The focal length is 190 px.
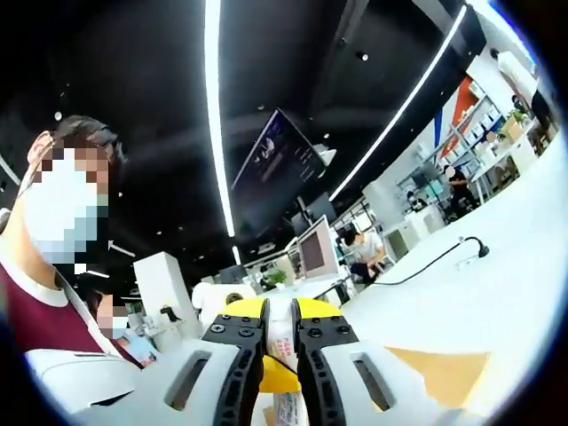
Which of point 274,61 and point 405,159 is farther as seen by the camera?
point 405,159

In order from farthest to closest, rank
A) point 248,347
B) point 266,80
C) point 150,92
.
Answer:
point 266,80 → point 150,92 → point 248,347

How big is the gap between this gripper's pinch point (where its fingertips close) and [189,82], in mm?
2485

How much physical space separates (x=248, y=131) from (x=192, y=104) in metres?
1.098

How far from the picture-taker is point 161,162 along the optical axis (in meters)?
2.434

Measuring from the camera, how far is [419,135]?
4.027 meters

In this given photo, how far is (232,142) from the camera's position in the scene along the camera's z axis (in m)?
2.856

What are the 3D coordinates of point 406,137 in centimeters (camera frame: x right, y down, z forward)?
(375.4, -230.9, 434.3)

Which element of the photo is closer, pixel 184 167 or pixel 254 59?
pixel 254 59

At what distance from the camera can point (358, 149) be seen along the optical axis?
14.028 ft

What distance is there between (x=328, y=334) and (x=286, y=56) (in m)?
2.810

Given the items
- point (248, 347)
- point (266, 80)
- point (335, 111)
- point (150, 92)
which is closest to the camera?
point (248, 347)

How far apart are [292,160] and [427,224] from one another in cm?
405.0

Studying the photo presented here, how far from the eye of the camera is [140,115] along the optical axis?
1654 mm

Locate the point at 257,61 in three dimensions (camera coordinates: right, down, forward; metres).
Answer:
(-0.294, -1.979, 1.825)

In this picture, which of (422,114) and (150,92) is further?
(422,114)

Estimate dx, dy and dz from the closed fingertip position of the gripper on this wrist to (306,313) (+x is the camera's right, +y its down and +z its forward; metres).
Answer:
(0.002, -0.004, -0.040)

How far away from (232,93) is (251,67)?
0.469 m

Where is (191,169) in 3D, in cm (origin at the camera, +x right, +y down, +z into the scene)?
(-149.5, -74.3, 283.4)

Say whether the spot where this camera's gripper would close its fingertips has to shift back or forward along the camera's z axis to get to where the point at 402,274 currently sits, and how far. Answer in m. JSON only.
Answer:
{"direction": "forward", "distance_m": 0.573}

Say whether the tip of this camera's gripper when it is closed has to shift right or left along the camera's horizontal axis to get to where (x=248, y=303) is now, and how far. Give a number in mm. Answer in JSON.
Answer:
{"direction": "left", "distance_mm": 29}

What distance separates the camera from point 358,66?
2.161m

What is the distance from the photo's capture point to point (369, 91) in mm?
2720

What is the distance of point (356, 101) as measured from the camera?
289.0 centimetres

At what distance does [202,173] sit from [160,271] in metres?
2.583

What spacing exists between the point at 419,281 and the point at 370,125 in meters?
4.163

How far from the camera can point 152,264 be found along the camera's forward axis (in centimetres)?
361.9
